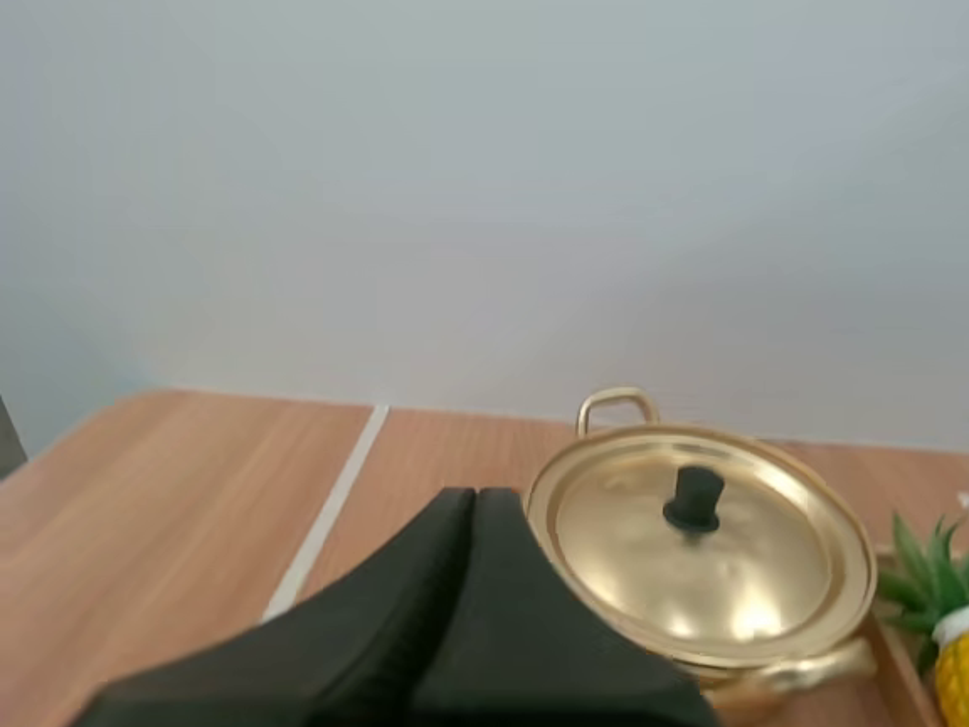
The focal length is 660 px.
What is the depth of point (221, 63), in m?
0.425
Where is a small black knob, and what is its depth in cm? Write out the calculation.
Location: (690, 510)
Edge pixels: (689, 530), (697, 467)
Apparent size = sqrt((697 - 689)^2 + (530 - 467)^2) = 64 px
Real size ≈ 3.1 cm
Depth = focal length * real size / apparent size = 660 * 3.1 / 64 = 32.0 cm
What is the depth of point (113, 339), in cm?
52.9
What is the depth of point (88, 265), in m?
0.499
